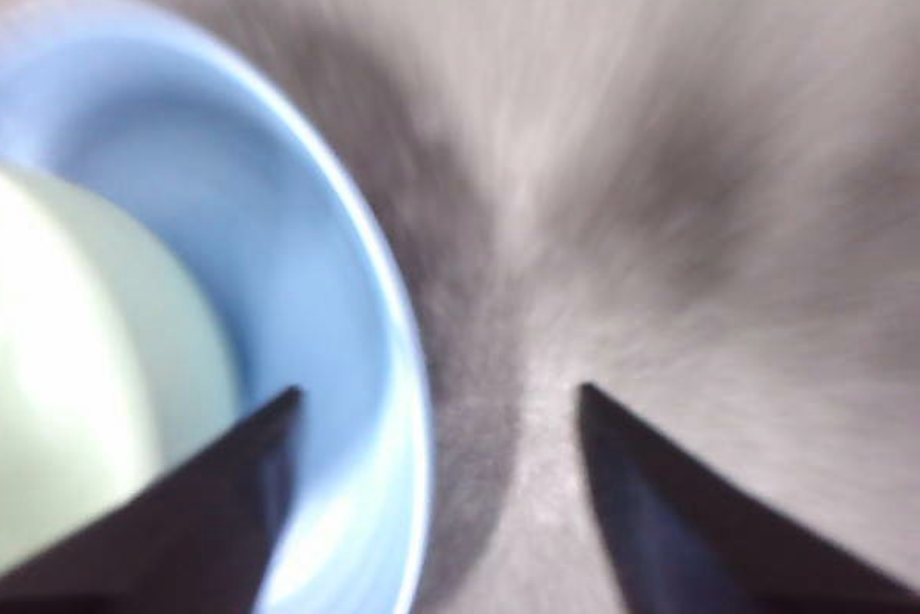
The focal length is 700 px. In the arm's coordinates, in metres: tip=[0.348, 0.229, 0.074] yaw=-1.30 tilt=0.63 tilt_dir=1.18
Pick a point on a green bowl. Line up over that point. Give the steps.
Green bowl: at (70, 383)
Spot straight below the gripper: (529, 370)
Gap right in the image ≈ -0.107 m
Gap up in the image ≈ -0.009 m
Image right, in the arm's axes = (cos(yaw), sin(yaw)) = (cos(-1.30), sin(-1.30)) = (0.267, -0.964)
Image up, in the arm's axes = (-sin(yaw), cos(yaw)) = (0.964, 0.267)
Move = gap right × image right + gap up × image up = -0.107 × (0.267, -0.964) + (-0.009) × (0.964, 0.267) = (-0.037, 0.101) m
New position = tip + move = (0.348, 0.229) + (-0.037, 0.101) = (0.311, 0.330) m
Distance to move = √((-0.037)² + 0.101²) = 0.108 m
Lined up to begin with (within 0.02 m)? 0.108 ≥ 0.02, so no
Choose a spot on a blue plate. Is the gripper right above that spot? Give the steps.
Blue plate: at (370, 320)
Spot straight below the gripper: (529, 370)
Gap right in the image ≈ -0.034 m
Gap up in the image ≈ 0.011 m
Image right, in the arm's axes = (cos(yaw), sin(yaw)) = (cos(-1.30), sin(-1.30)) = (0.267, -0.964)
Image up, in the arm's axes = (-sin(yaw), cos(yaw)) = (0.964, 0.267)
Move = gap right × image right + gap up × image up = -0.034 × (0.267, -0.964) + 0.011 × (0.964, 0.267) = (0.002, 0.036) m
New position = tip + move = (0.348, 0.229) + (0.002, 0.036) = (0.350, 0.265) m
Distance to move = √(0.002² + 0.036²) = 0.036 m
Lined up (within 0.02 m)? 0.036 ≥ 0.02, so no
